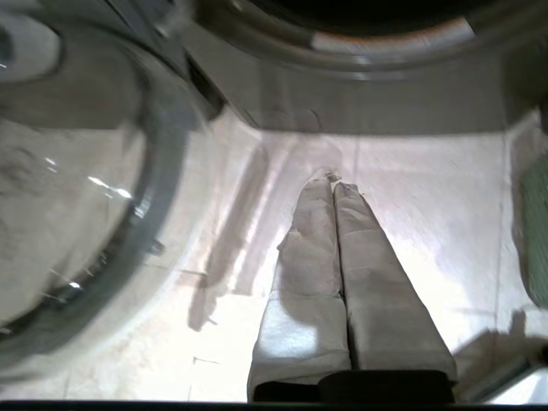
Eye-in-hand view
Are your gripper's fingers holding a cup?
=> No, they aren't.
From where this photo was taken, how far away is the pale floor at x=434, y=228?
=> ~81.1 centimeters.
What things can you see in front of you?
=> Gripper fingers, a tiled floor, a round glass door, a machine with a round opening, and part of a green object.
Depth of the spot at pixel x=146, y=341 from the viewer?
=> ~93.2 centimeters.
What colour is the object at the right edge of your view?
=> The object at the right edge is green.
